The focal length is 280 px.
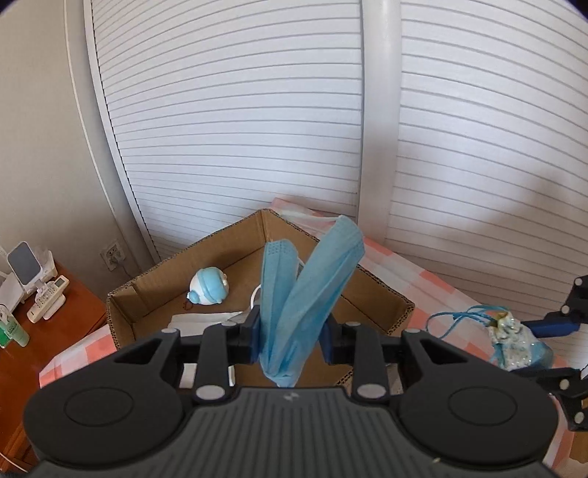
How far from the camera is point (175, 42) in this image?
1.283 ft

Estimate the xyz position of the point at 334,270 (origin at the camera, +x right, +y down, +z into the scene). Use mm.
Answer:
(19, 11, 119)

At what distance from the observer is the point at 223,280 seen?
0.310 meters

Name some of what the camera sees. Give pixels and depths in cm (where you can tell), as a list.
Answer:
- folded blue face mask [308, 287]: 11.7 cm
- open cardboard box [382, 294]: 25.5 cm
- wooden side table [55, 331]

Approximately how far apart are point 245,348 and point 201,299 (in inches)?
8.96

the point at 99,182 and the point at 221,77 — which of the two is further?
the point at 99,182

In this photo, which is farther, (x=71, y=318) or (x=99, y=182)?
(x=99, y=182)

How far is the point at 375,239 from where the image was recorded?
44.7 centimetres

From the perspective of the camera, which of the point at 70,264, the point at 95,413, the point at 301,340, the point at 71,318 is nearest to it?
the point at 95,413

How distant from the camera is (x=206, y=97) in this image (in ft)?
1.481

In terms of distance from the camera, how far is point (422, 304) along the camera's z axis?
0.312m

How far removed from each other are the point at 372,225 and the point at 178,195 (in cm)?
49.5

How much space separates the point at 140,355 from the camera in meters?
0.075

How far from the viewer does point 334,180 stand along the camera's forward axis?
0.458 metres

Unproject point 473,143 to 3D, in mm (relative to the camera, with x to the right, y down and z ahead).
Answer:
(241, -135, 284)

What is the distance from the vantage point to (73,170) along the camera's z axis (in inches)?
23.29

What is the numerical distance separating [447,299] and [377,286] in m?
0.133

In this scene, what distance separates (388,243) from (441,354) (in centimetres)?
39.3
